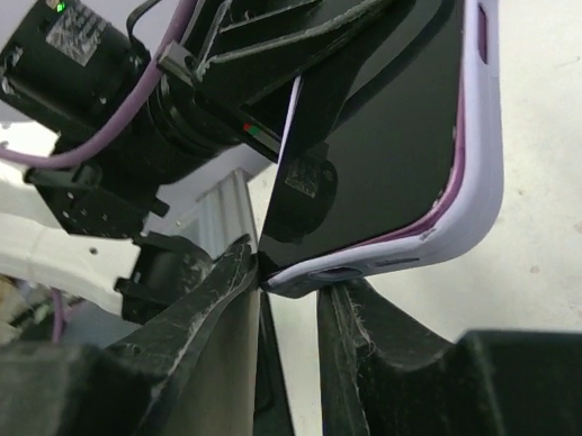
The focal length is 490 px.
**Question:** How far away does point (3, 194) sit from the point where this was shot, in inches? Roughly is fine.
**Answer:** Approx. 13 in.

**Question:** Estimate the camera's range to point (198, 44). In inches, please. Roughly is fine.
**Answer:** Approx. 8 in.

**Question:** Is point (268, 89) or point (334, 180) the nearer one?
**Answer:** Point (334, 180).

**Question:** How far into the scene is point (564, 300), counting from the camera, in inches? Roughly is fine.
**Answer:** Approx. 14 in.

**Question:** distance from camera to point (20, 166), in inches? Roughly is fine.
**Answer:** Approx. 12 in.

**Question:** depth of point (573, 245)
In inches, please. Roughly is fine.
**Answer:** Approx. 14 in.

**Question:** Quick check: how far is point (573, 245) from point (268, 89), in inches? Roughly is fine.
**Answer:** Approx. 12 in.

